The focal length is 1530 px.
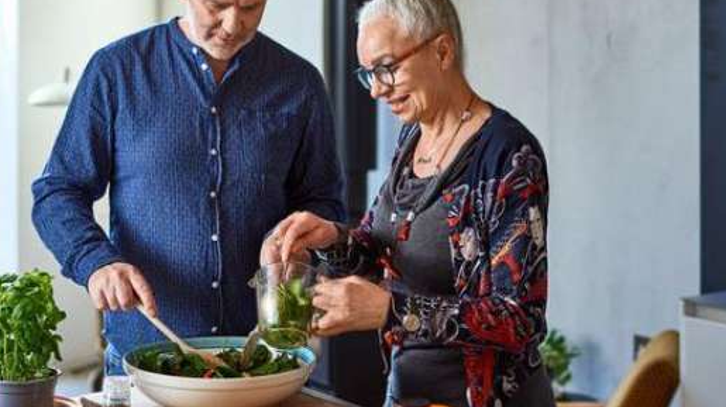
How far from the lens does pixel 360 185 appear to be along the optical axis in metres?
5.71

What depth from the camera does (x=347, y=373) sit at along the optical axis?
5.60 metres

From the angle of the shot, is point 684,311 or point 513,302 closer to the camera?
point 513,302

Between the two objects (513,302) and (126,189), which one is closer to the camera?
(513,302)

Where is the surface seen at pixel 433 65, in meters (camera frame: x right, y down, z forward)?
(0.12, -0.24, 2.64)

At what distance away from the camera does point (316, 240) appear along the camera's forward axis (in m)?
2.75

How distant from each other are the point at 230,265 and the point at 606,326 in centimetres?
269

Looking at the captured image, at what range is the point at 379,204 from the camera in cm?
279

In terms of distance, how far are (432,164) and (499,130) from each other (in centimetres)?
16

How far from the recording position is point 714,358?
12.9 ft

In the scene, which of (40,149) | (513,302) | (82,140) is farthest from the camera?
(40,149)

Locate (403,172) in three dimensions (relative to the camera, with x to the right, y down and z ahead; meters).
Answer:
(0.07, -0.06, 2.76)

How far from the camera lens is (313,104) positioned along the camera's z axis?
3.08 metres

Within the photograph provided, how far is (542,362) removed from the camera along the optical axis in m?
2.70

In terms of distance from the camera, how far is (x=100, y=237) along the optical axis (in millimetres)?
2871

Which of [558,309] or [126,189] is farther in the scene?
[558,309]

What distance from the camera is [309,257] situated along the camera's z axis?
280cm

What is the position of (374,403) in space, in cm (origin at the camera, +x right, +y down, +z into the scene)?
(4, 74, 567)

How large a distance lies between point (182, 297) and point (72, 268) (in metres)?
0.24

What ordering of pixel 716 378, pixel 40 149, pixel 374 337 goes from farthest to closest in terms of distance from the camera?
pixel 40 149
pixel 374 337
pixel 716 378

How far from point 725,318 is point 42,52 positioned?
428 centimetres

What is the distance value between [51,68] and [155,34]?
14.4 ft

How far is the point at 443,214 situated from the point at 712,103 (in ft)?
5.97
